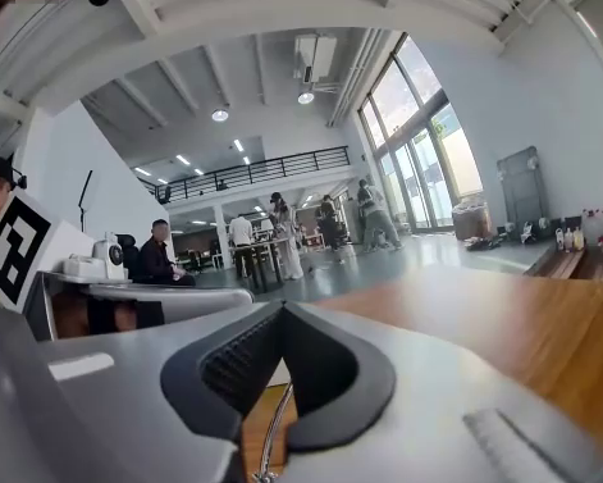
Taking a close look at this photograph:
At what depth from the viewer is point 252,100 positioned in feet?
20.49

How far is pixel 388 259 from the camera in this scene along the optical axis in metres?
3.57

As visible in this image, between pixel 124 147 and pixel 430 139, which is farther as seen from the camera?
pixel 124 147

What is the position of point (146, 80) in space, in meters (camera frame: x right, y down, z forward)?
(-4.844, -4.817, 3.603)

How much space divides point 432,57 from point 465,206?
2848 mm

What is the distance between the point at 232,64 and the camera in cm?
431.2

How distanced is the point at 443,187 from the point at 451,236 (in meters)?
1.09

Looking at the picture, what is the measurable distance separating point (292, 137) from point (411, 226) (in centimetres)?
544.7

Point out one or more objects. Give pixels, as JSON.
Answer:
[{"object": "chrome lamp rod", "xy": [272, 436]}]

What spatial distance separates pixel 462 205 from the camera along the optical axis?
307.4cm

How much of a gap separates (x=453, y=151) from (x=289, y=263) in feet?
13.00

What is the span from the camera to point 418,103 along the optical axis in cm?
334.9

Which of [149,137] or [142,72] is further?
[149,137]

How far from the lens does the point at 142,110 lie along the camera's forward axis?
4618 mm

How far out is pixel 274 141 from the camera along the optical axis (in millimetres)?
6925

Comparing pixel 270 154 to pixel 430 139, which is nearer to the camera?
pixel 430 139

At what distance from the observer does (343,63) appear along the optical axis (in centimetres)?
441.6

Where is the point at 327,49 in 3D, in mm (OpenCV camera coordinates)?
(786, -5047, 3613)
